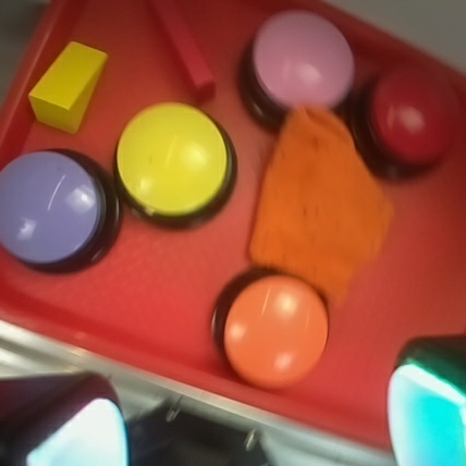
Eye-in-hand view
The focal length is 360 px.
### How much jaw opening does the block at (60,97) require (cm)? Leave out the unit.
3.5

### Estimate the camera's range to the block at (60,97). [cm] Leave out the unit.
23.6

